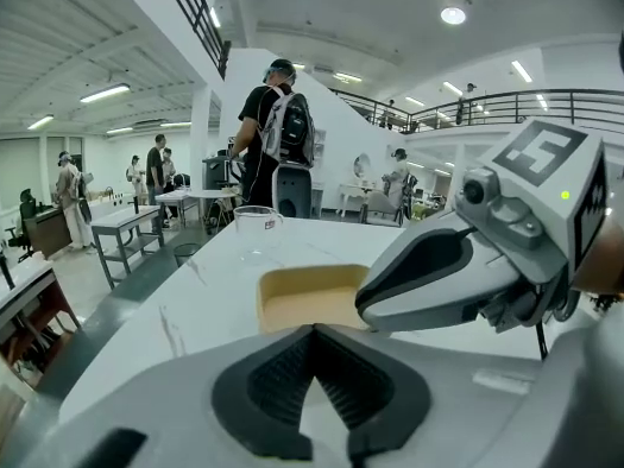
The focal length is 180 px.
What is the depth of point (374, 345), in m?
0.073
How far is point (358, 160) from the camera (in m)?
4.222
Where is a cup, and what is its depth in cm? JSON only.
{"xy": [259, 223], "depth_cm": 30.3}
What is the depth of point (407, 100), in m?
4.615
